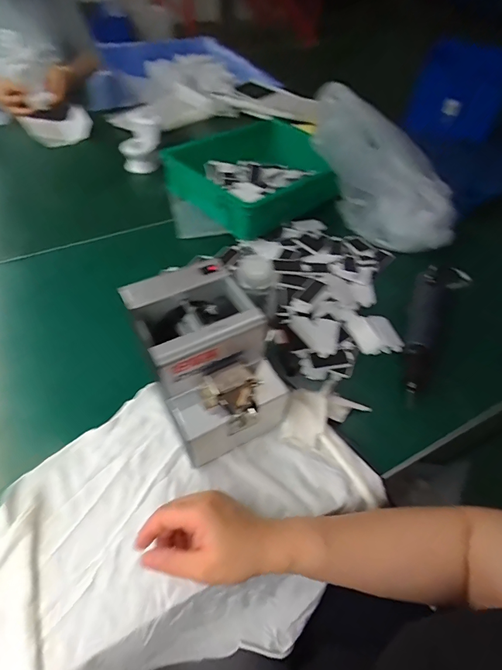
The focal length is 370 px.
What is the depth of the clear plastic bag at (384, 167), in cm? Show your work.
Edges: (315, 98), (454, 238)
Physical size ≈ 35.5 cm
Apparent size = √((454 - 315)² + (238 - 98)²) = 197 px
Depth = focal length × physical size / apparent size = 370 × 35.5 / 197 = 66.7 cm
